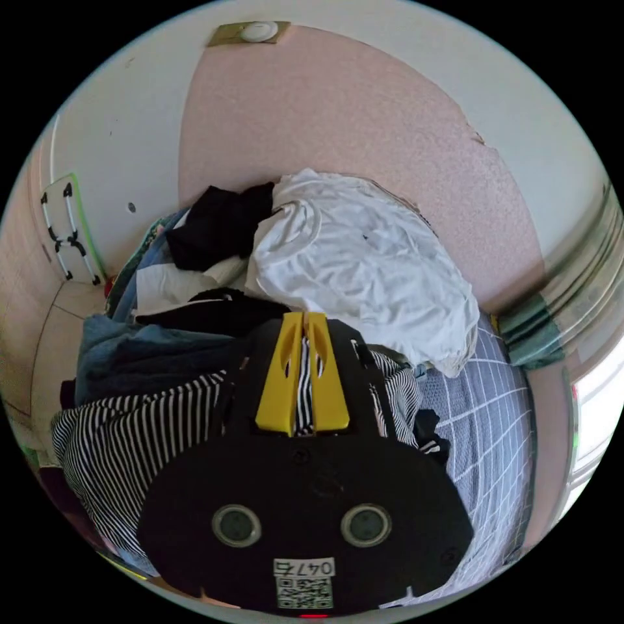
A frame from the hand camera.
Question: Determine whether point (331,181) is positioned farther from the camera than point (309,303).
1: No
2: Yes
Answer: 2

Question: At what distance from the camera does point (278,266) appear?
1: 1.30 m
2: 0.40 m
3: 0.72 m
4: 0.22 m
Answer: 4

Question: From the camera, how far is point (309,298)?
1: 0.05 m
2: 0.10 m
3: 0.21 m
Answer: 3

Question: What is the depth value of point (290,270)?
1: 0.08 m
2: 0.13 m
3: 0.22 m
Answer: 3

